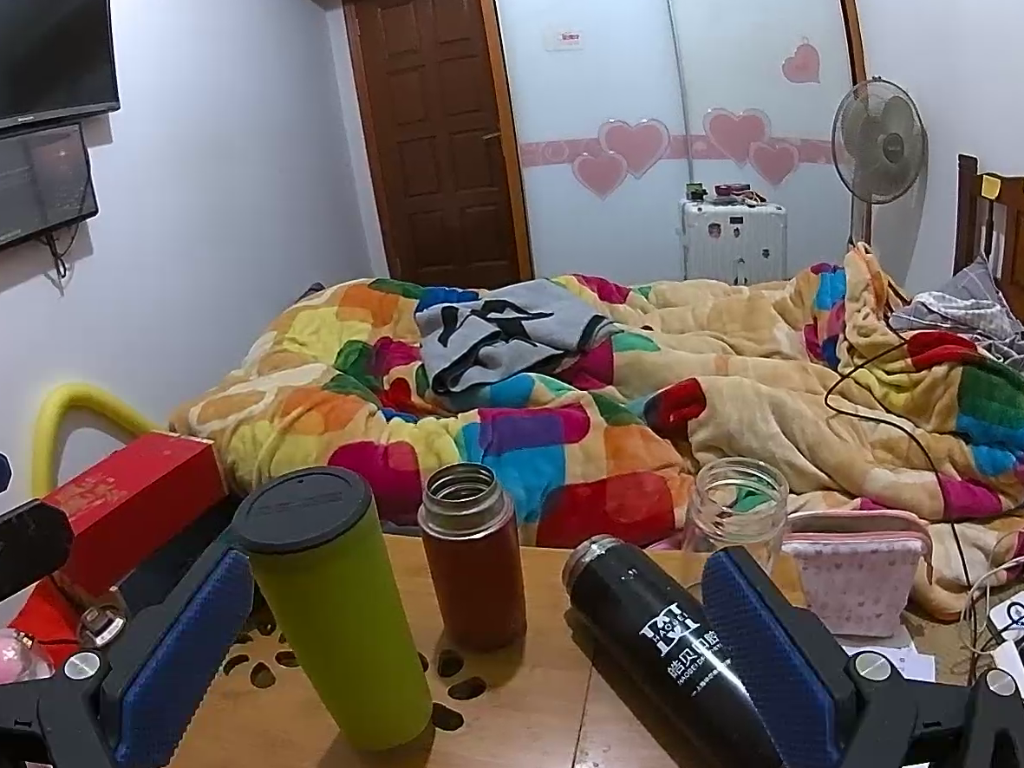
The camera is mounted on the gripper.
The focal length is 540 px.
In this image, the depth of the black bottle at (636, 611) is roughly 293 millimeters.
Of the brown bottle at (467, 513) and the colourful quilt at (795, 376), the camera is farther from the colourful quilt.
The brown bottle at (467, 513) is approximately 56 millimeters in width.
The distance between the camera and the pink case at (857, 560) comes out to 419 millimeters.
